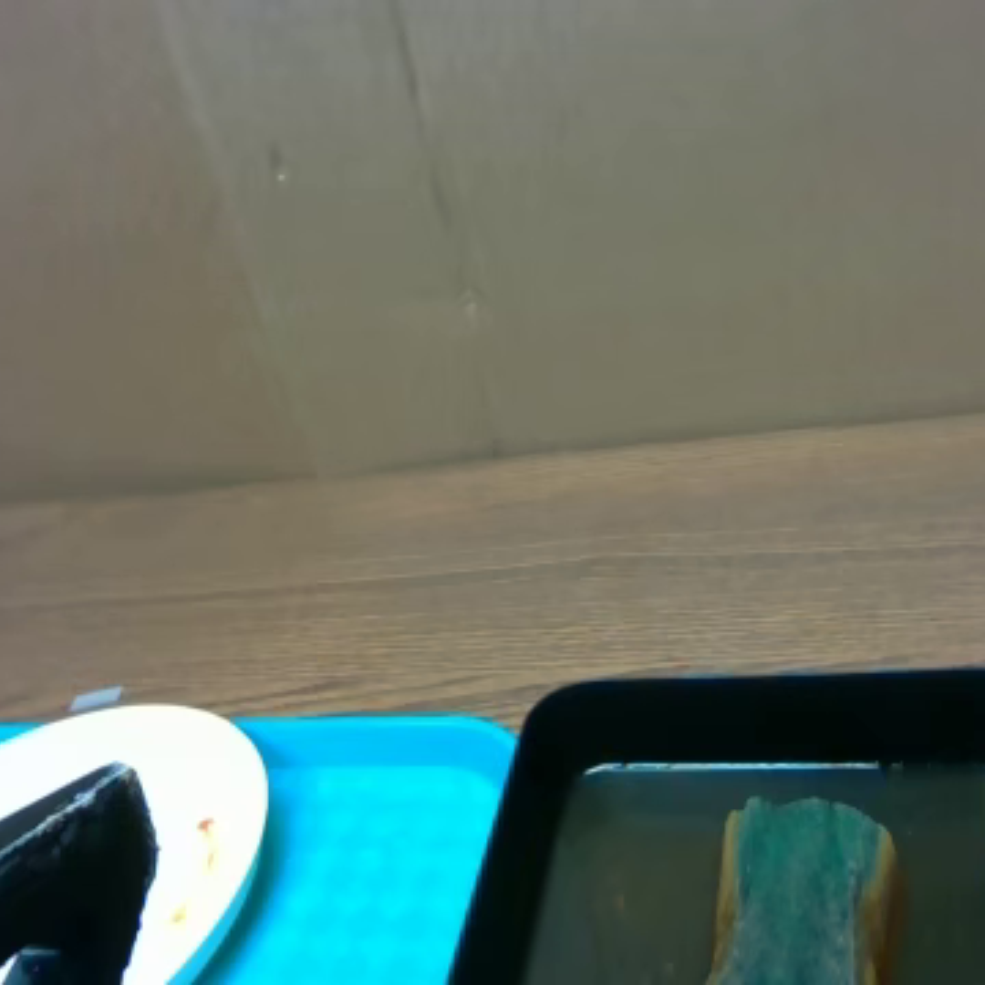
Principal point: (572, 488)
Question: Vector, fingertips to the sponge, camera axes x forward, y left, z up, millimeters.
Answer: (169, -71, -76)

